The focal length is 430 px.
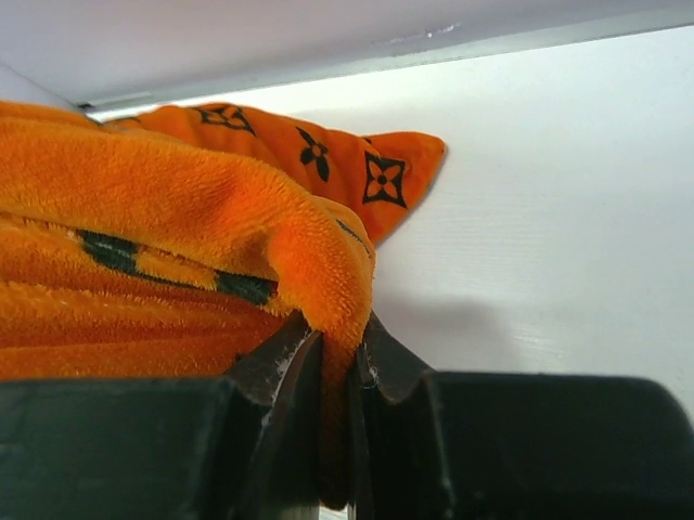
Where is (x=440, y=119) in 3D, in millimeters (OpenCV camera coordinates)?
(100, -142, 440)

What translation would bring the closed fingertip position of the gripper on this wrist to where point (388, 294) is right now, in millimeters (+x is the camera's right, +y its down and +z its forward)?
(45, 17, 260)

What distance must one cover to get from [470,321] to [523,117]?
20.1 centimetres

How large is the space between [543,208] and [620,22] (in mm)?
195

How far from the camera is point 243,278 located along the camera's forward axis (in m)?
0.14

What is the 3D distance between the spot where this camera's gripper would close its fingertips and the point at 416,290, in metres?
0.26

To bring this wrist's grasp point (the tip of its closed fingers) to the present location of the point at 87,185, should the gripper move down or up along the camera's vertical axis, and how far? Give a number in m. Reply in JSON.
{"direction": "up", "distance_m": 0.041}

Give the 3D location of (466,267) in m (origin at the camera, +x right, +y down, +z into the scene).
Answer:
(0.111, 0.009, 0.386)

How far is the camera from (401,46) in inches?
18.91

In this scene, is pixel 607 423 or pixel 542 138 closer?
pixel 607 423

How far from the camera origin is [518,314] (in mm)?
356

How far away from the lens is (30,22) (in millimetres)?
563

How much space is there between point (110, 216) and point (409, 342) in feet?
0.99

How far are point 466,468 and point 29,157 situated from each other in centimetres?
15.2

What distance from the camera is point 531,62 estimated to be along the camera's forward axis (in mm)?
414

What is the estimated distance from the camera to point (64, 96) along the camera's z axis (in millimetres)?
748

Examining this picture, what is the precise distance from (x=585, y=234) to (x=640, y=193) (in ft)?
0.17

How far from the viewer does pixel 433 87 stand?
1.494ft

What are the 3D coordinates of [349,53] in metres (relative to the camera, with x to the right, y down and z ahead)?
(0.007, -0.247, 0.514)

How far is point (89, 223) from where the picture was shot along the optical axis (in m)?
0.13

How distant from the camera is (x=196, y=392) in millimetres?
34

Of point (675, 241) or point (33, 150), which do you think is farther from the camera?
point (675, 241)

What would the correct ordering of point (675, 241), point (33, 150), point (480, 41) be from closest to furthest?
1. point (33, 150)
2. point (675, 241)
3. point (480, 41)

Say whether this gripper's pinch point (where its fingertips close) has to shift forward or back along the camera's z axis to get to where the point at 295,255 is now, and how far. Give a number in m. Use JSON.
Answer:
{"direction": "back", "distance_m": 0.028}

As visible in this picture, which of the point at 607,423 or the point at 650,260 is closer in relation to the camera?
the point at 607,423

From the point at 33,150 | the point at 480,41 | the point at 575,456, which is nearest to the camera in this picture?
the point at 575,456

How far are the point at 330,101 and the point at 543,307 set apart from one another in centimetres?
33.3
